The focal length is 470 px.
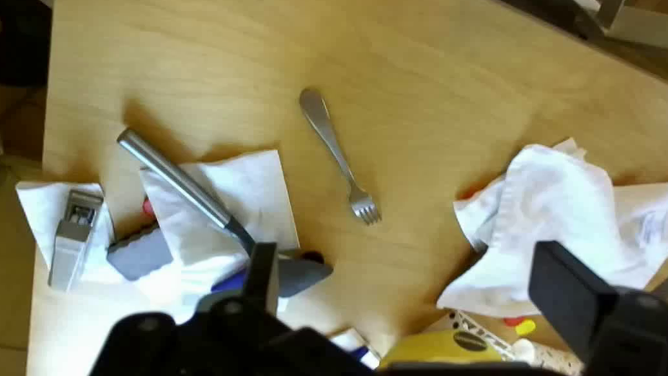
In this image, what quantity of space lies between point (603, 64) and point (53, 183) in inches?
24.73

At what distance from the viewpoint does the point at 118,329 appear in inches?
4.09

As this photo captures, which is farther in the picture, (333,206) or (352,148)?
(333,206)

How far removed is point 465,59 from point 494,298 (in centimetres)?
38.9

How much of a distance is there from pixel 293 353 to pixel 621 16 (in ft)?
2.576

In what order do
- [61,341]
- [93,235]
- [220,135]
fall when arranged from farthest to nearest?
1. [61,341]
2. [93,235]
3. [220,135]

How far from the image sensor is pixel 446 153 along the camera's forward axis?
0.576 meters

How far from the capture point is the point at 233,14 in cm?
45.5

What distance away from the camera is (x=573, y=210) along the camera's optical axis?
624mm

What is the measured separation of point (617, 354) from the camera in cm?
9.1

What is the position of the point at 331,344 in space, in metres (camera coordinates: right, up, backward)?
(-0.001, -0.031, -0.094)

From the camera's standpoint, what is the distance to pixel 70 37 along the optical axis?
17.75 inches

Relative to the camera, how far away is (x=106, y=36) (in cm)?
45.4

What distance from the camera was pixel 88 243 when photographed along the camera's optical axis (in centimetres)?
57.4

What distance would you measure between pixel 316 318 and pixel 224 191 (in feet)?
0.937

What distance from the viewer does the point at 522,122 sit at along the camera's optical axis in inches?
22.06

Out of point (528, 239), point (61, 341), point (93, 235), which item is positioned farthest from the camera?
point (61, 341)

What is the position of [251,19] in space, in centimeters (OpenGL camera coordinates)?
(-8.0, 16.3, -46.0)

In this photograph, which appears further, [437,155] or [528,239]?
[528,239]

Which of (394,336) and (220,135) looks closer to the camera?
(220,135)

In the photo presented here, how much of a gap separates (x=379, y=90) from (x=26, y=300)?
94.2 cm

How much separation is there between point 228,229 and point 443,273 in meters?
0.328

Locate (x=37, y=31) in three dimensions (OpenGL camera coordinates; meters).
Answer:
(-0.697, 0.367, -1.102)
